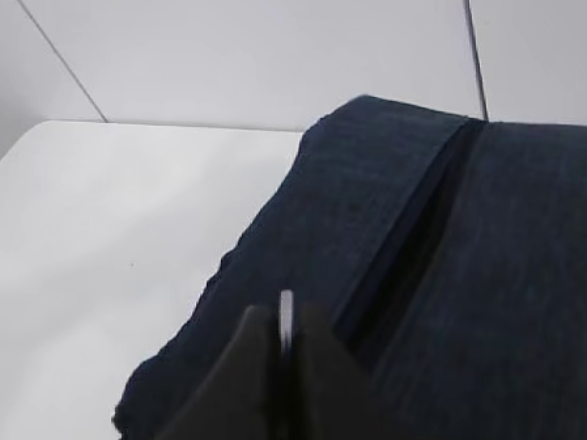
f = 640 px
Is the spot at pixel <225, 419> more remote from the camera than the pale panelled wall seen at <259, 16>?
nope
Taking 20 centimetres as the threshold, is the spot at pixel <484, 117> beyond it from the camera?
yep
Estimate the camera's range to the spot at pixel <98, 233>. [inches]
22.6 inches.
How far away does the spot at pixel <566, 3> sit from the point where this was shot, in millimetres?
The camera is 374 millimetres from the spot at pixel <566, 3>.
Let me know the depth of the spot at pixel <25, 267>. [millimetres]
I'd estimate 581 millimetres.
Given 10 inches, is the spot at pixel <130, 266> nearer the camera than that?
nope
